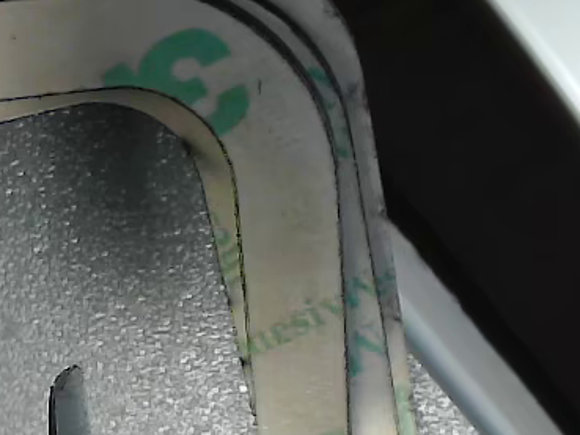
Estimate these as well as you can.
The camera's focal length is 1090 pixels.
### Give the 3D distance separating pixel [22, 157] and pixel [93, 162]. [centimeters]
1.0 cm

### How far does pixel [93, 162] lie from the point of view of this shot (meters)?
0.139 m

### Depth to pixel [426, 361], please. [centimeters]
15.9 cm

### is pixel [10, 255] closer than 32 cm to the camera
Yes

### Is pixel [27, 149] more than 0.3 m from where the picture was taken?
No

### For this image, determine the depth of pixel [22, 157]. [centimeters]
13.9 cm

